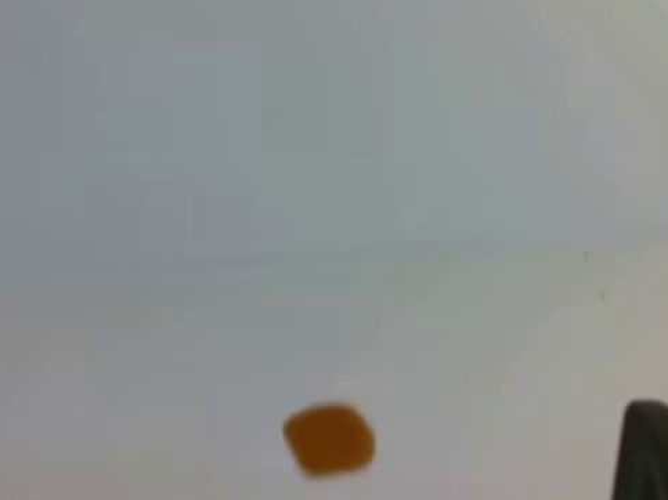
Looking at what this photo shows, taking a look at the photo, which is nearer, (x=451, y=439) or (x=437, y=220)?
(x=451, y=439)

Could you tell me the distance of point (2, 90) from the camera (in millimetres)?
662

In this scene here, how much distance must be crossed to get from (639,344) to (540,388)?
0.314ft

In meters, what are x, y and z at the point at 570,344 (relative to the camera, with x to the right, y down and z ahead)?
(0.175, 0.070, 0.623)

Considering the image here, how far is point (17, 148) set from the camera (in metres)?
0.68

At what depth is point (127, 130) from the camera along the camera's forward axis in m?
0.69

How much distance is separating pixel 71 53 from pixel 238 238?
20.1 cm

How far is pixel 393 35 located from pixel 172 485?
1.260 feet

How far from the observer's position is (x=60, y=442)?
0.54m

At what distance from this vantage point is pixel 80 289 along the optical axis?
67.9 cm

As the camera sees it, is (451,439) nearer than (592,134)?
Yes

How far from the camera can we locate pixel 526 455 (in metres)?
0.53

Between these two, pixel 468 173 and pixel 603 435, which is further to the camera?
pixel 468 173

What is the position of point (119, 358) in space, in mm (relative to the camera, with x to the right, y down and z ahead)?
(-156, 79, 614)

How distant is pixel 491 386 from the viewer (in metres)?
0.58

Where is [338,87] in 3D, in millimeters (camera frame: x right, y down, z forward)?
(3, -134, 691)

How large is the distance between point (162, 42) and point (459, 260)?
301 mm

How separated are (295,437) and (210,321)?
143mm

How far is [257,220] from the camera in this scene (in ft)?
2.43

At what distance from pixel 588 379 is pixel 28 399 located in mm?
386

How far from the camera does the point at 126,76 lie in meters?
0.67
